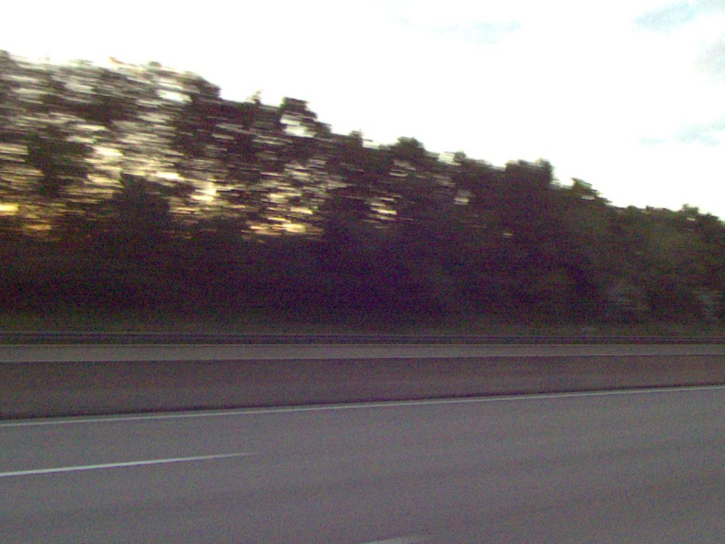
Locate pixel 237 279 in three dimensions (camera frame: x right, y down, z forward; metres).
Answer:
(-6.85, 0.43, 38.44)

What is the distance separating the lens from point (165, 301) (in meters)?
36.9

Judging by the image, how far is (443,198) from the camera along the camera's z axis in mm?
45579

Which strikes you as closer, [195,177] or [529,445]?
[529,445]

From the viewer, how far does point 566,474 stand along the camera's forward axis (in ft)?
22.9

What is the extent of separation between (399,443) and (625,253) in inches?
2291

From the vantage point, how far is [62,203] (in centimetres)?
3587

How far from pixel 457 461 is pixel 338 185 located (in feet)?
130

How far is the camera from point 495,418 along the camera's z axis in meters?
11.1

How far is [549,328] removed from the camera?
48586 millimetres

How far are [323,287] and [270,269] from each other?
319 cm

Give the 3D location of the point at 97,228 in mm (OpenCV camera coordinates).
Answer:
(-13309, -2051, 35579)

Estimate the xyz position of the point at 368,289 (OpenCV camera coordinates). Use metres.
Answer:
(0.40, 1.06, 42.24)

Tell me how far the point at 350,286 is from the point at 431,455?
3383 cm

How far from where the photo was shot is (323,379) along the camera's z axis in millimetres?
13099

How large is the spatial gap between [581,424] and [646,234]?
56661mm

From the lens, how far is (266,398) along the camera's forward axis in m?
12.3

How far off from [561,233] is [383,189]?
1349 centimetres

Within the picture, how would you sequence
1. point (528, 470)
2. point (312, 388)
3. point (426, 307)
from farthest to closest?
point (426, 307) > point (312, 388) > point (528, 470)

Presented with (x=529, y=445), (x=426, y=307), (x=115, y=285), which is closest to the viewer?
(x=529, y=445)

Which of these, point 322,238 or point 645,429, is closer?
point 645,429

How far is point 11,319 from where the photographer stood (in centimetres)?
3178

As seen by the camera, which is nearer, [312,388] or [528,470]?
[528,470]
